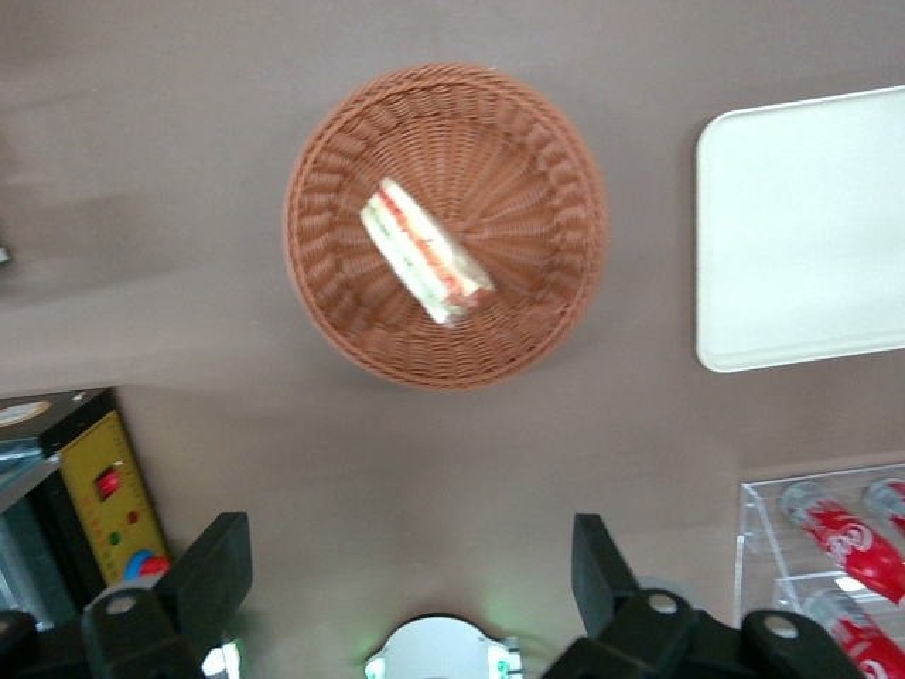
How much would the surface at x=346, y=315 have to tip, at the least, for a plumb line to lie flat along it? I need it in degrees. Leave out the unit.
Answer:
34
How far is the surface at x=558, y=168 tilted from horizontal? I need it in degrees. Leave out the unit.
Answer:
63
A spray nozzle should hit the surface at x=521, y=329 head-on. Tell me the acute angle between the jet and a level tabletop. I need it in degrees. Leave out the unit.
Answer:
36
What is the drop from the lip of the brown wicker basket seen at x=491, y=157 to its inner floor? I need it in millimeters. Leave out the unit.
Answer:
53
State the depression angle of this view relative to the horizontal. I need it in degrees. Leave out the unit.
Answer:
72
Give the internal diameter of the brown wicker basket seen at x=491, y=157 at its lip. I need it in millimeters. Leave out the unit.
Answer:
273
